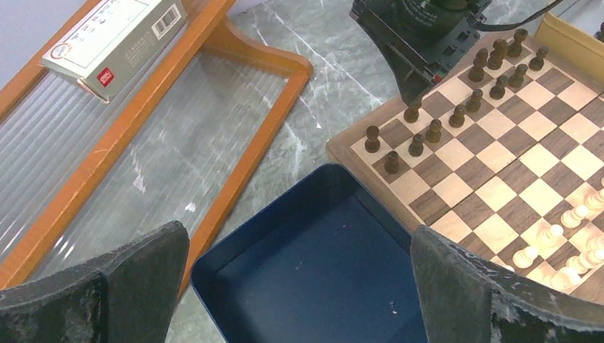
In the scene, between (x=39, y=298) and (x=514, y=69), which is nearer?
(x=39, y=298)

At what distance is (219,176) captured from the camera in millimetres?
467

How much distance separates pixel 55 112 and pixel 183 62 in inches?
4.70

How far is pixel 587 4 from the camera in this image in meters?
0.509

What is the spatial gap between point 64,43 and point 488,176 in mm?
411

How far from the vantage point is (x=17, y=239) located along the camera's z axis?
0.294m

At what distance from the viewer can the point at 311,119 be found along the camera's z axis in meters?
0.489

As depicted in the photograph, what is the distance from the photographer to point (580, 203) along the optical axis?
1.199 ft

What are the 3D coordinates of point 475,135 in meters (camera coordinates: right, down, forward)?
(0.189, -0.039, 0.417)

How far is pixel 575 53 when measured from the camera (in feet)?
1.431

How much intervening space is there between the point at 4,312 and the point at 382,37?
0.330m

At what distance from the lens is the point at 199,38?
14.01 inches

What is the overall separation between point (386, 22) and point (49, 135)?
0.297m

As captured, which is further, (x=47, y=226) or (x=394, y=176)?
(x=394, y=176)

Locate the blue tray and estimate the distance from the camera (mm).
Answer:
[329,288], 386 mm

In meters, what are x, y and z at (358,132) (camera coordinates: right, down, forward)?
(0.064, -0.044, 0.440)

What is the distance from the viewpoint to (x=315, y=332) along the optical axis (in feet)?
1.209
